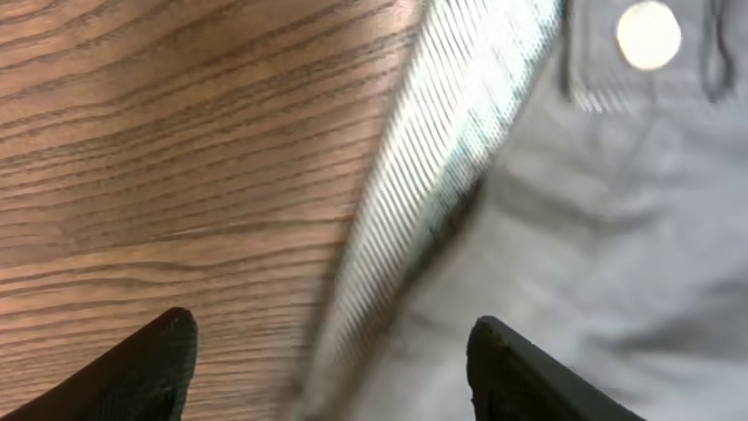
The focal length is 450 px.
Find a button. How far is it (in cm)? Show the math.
Position in the image: (650, 30)
Opposite edges: (638, 3), (659, 68)
Apparent size = sqrt((659 - 638)^2 + (68 - 3)^2) = 68 px
Actual size: about 2.1 cm
Depth = focal length * actual size / apparent size = 450 * 2.1 / 68 = 13.9 cm
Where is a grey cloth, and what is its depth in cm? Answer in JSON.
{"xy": [610, 251], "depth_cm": 15.7}
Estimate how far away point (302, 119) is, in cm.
14.4
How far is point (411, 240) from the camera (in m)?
0.16
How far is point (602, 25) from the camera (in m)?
0.13
